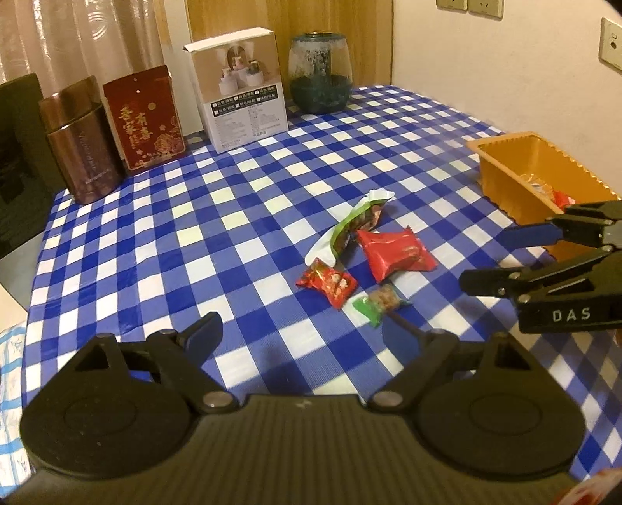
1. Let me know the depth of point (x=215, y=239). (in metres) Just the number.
0.300
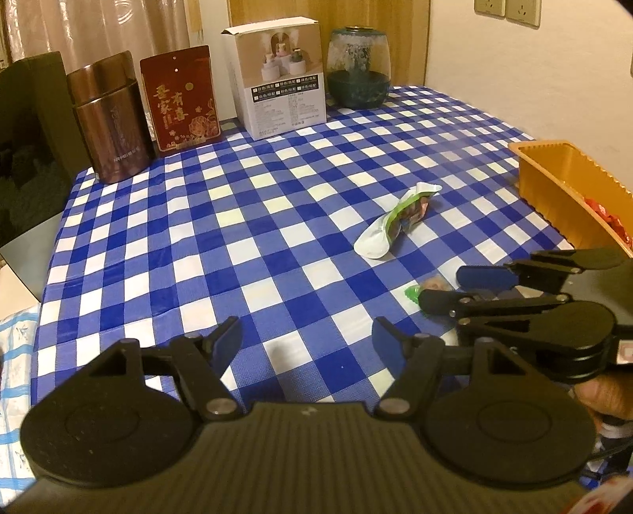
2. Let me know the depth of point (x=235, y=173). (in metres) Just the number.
0.370
